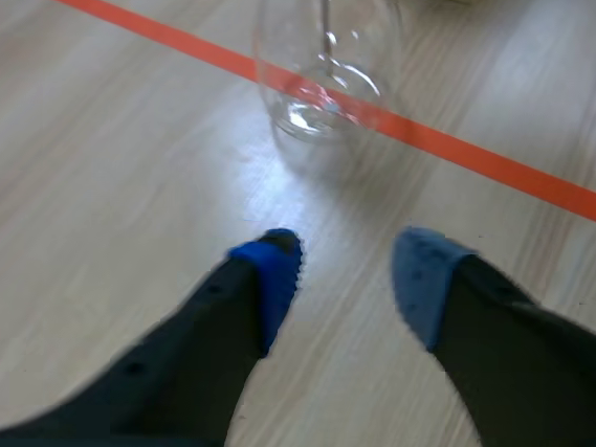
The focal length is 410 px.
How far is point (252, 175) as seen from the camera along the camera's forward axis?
284mm

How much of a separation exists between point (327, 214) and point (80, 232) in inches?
6.51

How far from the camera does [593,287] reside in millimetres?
224

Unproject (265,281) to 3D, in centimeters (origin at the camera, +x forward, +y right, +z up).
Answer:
(11.5, -0.9, -1.6)

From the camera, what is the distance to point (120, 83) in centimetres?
33.8

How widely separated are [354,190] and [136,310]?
15.5 cm

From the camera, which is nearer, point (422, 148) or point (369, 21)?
point (422, 148)

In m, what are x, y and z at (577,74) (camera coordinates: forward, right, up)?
(0.290, 0.204, 0.109)

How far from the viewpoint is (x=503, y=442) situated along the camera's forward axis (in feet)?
0.29

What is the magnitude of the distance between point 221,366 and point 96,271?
204 millimetres

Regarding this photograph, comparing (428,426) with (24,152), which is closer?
(428,426)

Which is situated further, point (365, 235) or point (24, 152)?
point (24, 152)

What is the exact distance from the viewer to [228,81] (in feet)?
1.06

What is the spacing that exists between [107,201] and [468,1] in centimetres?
32.2

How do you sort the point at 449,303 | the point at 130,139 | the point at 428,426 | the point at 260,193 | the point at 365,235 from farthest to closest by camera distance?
the point at 130,139
the point at 260,193
the point at 365,235
the point at 428,426
the point at 449,303

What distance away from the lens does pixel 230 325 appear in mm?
98

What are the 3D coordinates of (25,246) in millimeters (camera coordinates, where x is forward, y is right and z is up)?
(279, -181, -15)

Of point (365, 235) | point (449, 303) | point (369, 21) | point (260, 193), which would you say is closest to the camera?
point (449, 303)

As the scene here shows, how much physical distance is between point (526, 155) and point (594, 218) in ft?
0.19

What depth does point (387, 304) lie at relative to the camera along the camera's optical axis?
0.769 ft

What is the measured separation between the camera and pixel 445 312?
0.11m

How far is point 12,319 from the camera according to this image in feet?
0.84

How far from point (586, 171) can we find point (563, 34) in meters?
0.13
